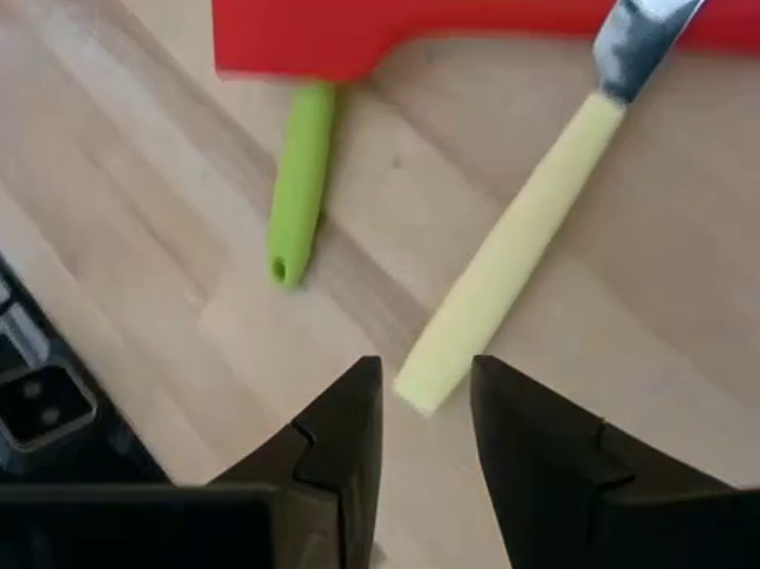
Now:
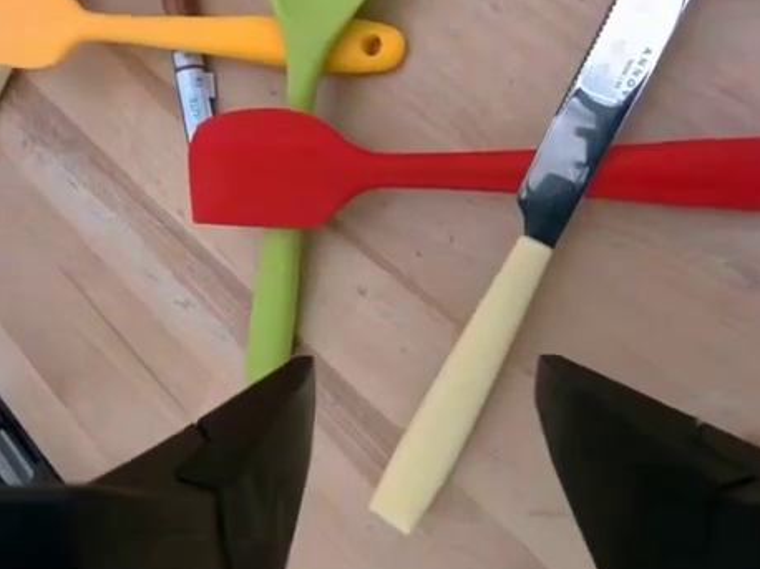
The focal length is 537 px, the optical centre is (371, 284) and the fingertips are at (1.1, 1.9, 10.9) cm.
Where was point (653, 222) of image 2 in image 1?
[748, 81]
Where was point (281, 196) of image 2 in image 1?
[315, 44]
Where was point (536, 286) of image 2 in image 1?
[600, 155]
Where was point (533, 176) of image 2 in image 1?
[616, 18]
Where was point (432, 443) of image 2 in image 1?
[463, 325]
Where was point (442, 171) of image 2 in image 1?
[505, 14]
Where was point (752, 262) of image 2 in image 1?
out of view
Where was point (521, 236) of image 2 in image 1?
[591, 93]
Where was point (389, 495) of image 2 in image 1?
[412, 378]
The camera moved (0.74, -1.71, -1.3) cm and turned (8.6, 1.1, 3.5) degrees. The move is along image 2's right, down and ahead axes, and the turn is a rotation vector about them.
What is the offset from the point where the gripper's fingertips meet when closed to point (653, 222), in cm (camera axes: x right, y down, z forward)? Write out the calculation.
In image 1: (748, 81)
Lens distortion: small
Corrected for the turn = (748, 81) rotated by (-8.6, -1.1, -3.5) degrees = (706, 150)
Disparity in y = 150 - 222 = -72 px
Pixels from centre = 150 - 284 = -134 px
Depth = (focal length * move down - pixels from centre * move ahead) / disparity = (537 * (-1.71) - (-134) * (-1.3)) / (-72) = (-918.27 - 174.2) / (-72) = -1092.47 / (-72) = 15.2 cm
Right of the camera = (x - centre x) * depth / focal length = (653 - 371) * 15.2 / 537 = 8.0 cm
Down from the camera = (y - centre y) * depth / focal length = (222 - 284) * 15.2 / 537 = -1.8 cm
From the fingertips = (right, down, depth) - fingertips = (8.0, -1.8, 15.2) - (1.1, 1.9, 10.9) = (6.9, -3.7, 4.3) cm
Between the fingers? no
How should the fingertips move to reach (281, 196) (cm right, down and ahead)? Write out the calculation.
In image 1: (315, 44)
Lens distortion: small
Corrected for the turn = (315, 44) rotated by (-8.6, -1.1, -3.5) degrees = (296, 139)
Disparity in y = 139 - 196 = -57 px
Pixels from centre = 139 - 284 = -145 px
Depth = (focal length * move down - pixels from centre * move ahead) / disparity = (537 * (-1.71) - (-145) * (-1.3)) / (-57) = (-918.27 - 188.5) / (-57) = -1106.77 / (-57) = 19.4 cm
Right of the camera = (x - centre x) * depth / focal length = (281 - 371) * 19.4 / 537 = -3.3 cm
Down from the camera = (y - centre y) * depth / focal length = (196 - 284) * 19.4 / 537 = -3.2 cm
From the fingertips = (right, down, depth) - fingertips = (-3.3, -3.2, 19.4) - (1.1, 1.9, 10.9) = (-4.4, -5.1, 8.5) cm
Between the fingers? no
